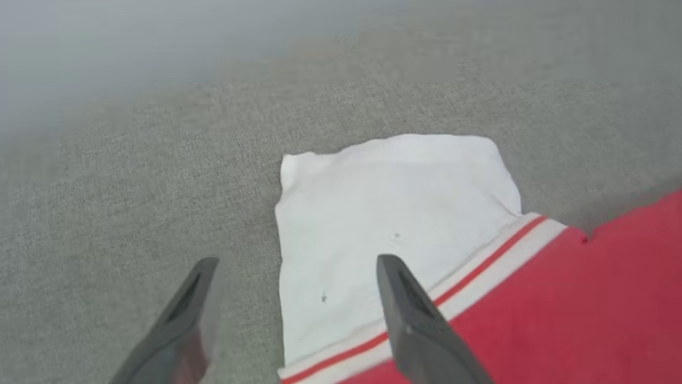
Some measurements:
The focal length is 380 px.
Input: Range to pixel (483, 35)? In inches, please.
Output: 11.9
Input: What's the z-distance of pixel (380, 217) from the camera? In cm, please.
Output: 22.6
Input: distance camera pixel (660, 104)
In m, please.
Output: 0.290
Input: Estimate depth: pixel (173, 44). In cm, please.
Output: 35.2
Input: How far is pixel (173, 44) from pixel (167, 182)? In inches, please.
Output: 7.1
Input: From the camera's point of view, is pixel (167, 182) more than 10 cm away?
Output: Yes
